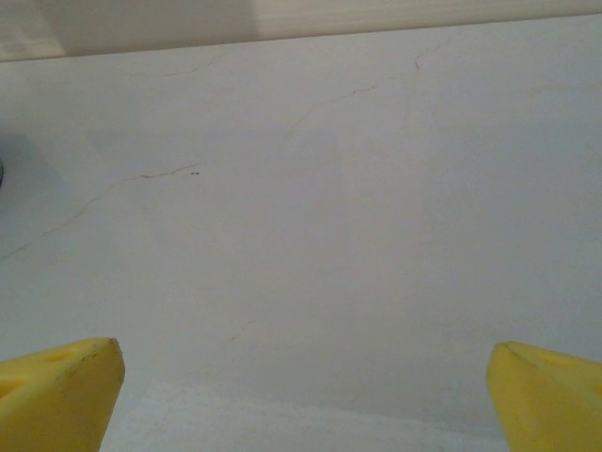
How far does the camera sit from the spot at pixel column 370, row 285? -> 19.5 centimeters.
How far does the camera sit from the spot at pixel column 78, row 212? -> 27.2 centimeters.
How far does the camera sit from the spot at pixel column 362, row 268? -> 20.2 centimeters.
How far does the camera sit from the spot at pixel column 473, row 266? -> 19.3 centimeters.
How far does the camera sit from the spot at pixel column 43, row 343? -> 20.4 centimeters.
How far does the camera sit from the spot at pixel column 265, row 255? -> 21.9 centimeters.
